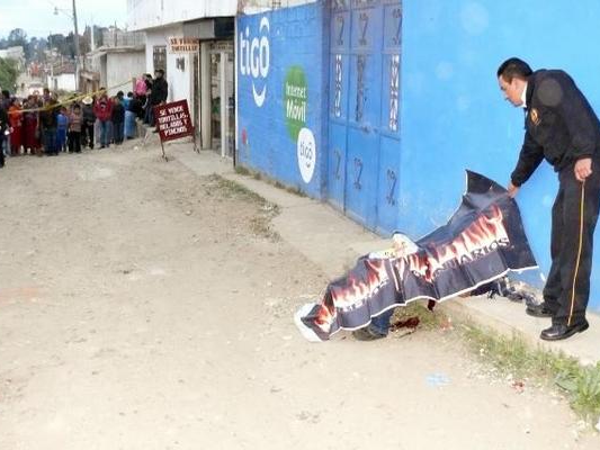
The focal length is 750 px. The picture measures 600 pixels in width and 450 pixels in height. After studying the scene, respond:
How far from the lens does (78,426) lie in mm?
4161

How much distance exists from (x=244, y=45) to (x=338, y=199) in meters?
4.82

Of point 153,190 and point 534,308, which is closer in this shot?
point 534,308

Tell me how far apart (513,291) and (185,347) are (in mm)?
2384

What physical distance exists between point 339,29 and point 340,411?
605cm

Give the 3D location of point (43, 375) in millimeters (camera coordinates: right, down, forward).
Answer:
(-1672, 979, 4848)

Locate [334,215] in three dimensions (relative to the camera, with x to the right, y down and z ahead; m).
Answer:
(0.44, -0.12, 9.49)

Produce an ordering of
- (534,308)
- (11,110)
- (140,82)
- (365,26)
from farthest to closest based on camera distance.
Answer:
(140,82), (11,110), (365,26), (534,308)

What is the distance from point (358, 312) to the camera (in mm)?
5243

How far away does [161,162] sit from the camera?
52.0 feet

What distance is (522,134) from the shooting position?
213 inches

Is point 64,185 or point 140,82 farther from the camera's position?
point 140,82

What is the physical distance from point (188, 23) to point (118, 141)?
4.61 meters

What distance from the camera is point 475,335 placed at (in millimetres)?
5172

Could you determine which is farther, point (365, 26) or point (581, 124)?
point (365, 26)

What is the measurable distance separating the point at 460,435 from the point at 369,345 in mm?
1310

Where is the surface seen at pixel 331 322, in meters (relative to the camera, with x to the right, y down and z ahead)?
(0.23, 0.70, 5.38)

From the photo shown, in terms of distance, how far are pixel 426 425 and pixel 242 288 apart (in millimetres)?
2934

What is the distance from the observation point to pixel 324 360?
5.03 metres

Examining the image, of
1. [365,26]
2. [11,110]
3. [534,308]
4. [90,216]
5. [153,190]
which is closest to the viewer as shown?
[534,308]

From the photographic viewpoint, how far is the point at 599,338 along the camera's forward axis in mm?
4621

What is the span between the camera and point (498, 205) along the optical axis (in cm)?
524

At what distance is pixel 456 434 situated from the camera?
4.04 metres
